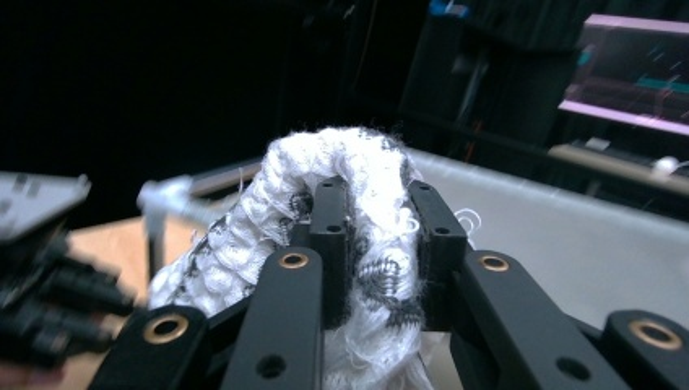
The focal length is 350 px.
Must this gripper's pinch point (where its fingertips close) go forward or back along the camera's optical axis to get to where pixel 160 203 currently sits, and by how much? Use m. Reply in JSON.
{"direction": "forward", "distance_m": 0.088}

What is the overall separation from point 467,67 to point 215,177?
6.692 feet

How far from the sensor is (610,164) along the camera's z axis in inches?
45.86

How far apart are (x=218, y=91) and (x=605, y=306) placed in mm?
1279

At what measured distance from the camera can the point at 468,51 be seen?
1.944 m

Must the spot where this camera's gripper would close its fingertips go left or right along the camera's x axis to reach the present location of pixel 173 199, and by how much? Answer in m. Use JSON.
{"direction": "left", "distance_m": 0.106}

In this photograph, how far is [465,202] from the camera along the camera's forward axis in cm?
35.5

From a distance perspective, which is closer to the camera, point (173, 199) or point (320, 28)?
point (173, 199)

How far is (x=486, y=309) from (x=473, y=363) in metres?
0.013

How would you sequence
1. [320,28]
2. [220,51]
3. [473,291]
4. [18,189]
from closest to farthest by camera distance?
[473,291] < [18,189] < [220,51] < [320,28]

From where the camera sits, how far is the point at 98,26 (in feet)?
3.065

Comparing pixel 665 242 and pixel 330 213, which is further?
pixel 665 242

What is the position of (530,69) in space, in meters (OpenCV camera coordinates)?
(0.887, -0.598, 1.667)

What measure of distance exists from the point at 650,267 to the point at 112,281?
42.1 cm

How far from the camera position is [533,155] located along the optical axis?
3.671 ft

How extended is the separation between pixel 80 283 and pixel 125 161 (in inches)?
41.36

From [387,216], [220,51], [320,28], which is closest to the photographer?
[387,216]

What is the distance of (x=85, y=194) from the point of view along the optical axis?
0.216m

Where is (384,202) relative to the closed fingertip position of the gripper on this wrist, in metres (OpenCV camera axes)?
(0.002, -0.005, -0.020)

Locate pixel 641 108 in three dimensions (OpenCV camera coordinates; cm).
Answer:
(110.8, -32.4, 130.6)

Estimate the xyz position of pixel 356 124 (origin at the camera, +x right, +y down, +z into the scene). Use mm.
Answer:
(61, -334, 1674)

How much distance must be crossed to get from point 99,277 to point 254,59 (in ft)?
4.088

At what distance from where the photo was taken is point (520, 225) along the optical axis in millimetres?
332

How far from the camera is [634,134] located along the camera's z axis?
136.7 cm

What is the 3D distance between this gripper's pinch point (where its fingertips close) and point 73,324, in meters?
0.200

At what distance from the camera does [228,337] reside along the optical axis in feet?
0.213

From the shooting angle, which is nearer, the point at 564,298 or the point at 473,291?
the point at 473,291
